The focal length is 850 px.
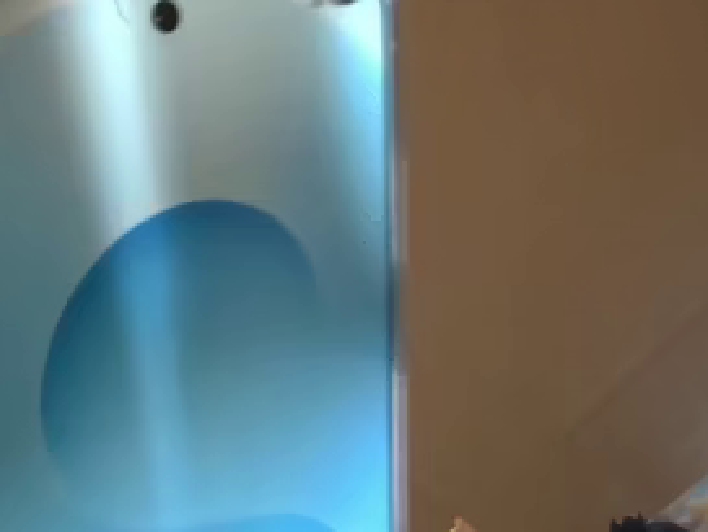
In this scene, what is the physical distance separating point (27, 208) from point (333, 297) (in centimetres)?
4.8

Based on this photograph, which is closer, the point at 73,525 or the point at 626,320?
the point at 73,525

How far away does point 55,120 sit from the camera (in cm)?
9.5

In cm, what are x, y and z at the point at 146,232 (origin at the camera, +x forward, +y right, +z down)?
(10.5, -2.7, -0.4)

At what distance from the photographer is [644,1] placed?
32.56 inches

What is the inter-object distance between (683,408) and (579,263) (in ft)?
0.617

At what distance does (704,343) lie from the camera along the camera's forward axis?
0.903 metres

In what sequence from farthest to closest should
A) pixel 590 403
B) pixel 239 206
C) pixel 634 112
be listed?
1. pixel 590 403
2. pixel 634 112
3. pixel 239 206

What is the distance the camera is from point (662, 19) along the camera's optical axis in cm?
83.0

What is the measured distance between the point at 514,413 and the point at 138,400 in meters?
0.871

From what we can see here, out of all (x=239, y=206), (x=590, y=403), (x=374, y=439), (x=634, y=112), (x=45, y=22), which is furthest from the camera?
(x=590, y=403)

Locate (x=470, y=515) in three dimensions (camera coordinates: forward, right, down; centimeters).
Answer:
(98.2, 12.8, 28.2)

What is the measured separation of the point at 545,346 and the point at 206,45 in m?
0.854

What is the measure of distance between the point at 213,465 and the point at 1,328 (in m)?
0.039

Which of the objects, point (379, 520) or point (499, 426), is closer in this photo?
point (379, 520)

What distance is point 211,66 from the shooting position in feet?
0.346

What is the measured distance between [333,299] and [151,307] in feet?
0.095

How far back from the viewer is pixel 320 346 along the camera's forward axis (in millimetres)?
126

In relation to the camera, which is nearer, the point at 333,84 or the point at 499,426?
the point at 333,84

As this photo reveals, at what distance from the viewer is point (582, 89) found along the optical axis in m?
0.852

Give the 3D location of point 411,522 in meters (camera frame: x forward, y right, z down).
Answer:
(1.022, 0.064, 0.305)

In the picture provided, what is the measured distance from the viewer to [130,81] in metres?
0.099

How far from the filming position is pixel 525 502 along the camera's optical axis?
970 millimetres
